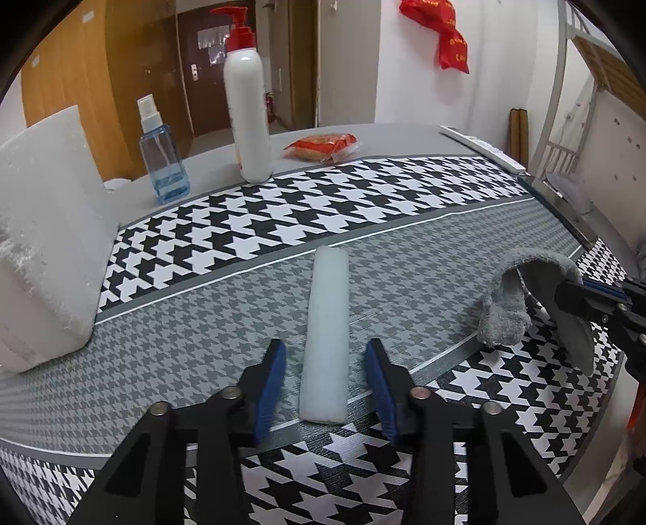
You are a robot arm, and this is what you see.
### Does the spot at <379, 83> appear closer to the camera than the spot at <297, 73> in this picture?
Yes.

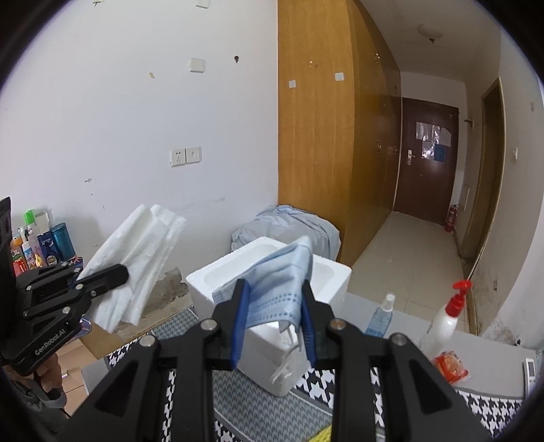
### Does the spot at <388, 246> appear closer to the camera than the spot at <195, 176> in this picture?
No.

